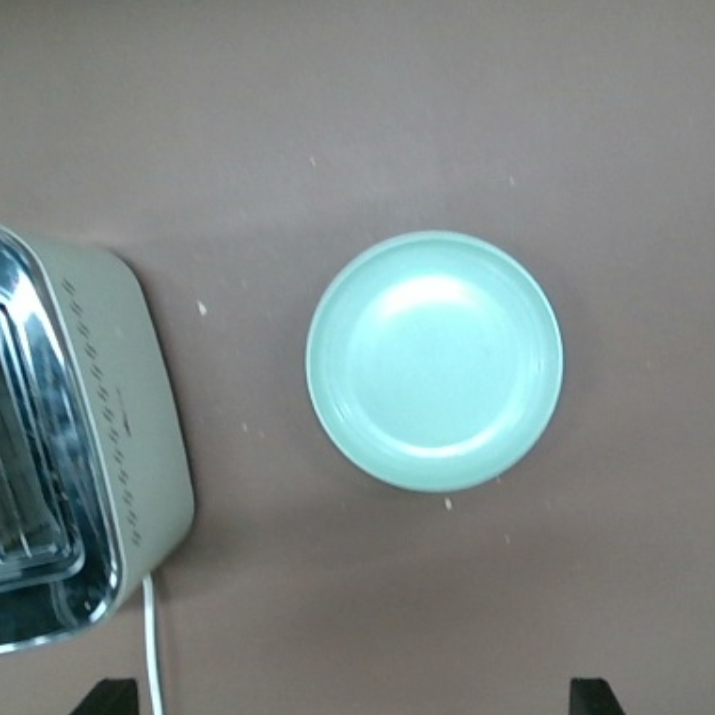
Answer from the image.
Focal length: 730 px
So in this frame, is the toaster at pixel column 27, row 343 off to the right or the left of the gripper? left
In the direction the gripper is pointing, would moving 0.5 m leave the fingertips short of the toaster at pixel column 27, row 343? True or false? false
